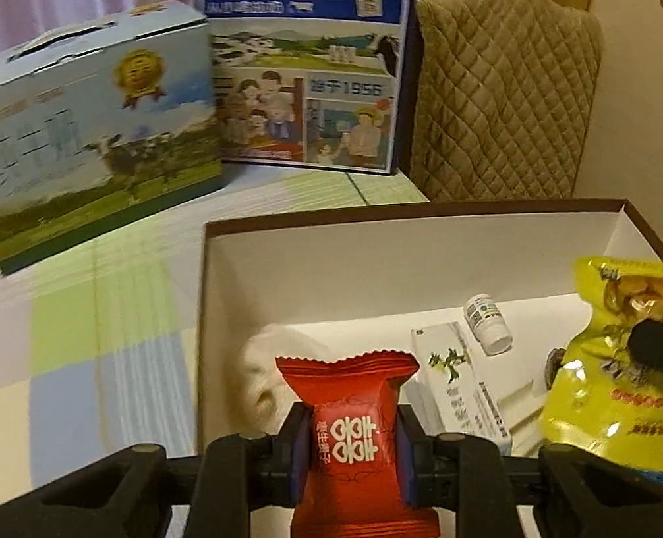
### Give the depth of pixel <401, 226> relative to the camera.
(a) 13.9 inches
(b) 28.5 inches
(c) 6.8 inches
a

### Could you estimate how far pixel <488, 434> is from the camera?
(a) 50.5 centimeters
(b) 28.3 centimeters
b

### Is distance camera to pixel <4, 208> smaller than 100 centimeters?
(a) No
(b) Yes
b

